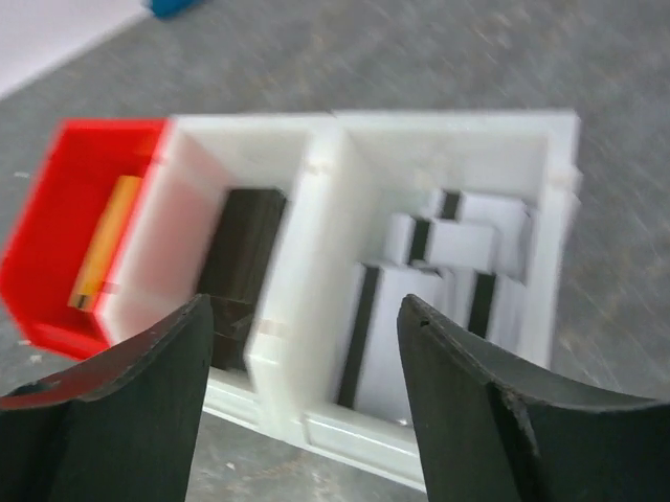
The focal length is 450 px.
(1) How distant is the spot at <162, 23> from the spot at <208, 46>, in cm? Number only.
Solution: 8.9
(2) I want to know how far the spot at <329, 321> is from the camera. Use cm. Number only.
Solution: 25.4
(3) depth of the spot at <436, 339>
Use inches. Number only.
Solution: 4.2
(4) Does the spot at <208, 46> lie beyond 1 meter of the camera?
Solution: no
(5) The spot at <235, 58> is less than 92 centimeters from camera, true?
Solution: yes
